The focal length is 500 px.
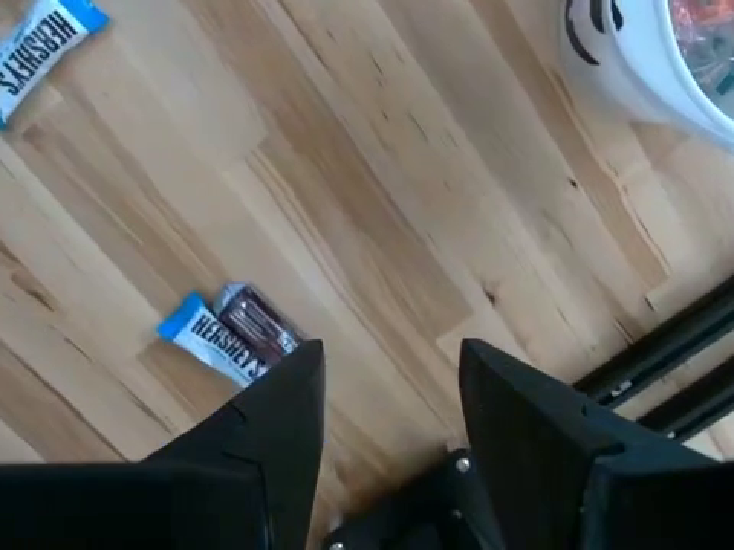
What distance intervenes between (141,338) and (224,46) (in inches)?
7.39

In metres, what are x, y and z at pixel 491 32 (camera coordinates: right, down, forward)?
(0.073, -0.142, 0.292)

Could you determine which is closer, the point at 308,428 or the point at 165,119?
the point at 308,428

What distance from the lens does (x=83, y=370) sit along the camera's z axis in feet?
1.047

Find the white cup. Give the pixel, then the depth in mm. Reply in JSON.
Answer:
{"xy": [725, 61], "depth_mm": 247}

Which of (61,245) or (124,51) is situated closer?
(124,51)

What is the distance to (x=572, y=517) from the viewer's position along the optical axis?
6.3 centimetres

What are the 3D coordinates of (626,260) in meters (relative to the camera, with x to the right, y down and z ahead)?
(0.173, -0.010, 0.334)

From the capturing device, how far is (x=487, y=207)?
0.317 metres

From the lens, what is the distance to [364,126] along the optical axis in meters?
0.298

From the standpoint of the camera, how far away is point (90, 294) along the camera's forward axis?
308 millimetres

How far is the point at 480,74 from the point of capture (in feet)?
0.974

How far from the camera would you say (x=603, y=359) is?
35.2cm

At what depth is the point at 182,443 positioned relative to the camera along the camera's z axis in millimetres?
62

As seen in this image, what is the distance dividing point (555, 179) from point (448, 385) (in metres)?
0.154

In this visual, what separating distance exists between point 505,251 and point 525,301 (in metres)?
0.038

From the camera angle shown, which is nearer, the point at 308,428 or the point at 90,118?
the point at 308,428

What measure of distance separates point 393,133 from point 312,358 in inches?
9.14
